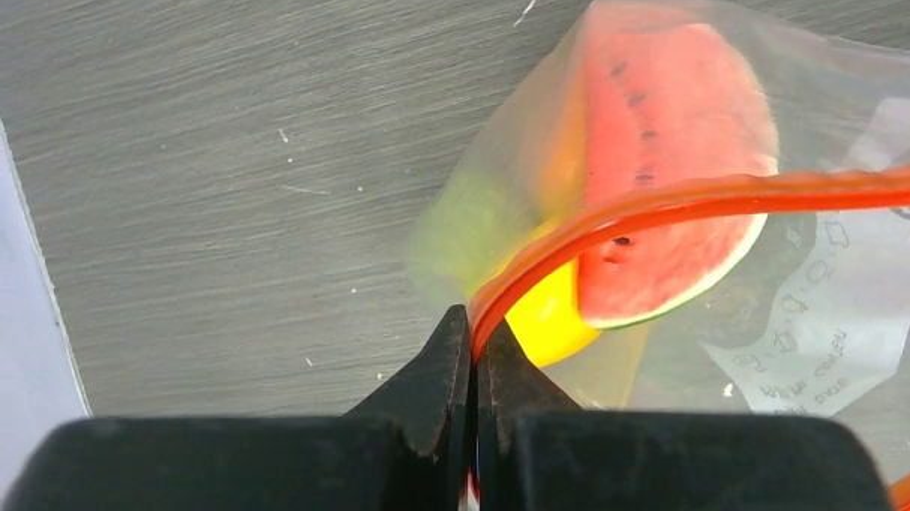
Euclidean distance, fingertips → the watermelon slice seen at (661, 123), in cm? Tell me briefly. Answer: roughly 15.4 centimeters
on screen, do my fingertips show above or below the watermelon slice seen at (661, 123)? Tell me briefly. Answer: The fingertips appear below the watermelon slice seen at (661, 123) in the photo.
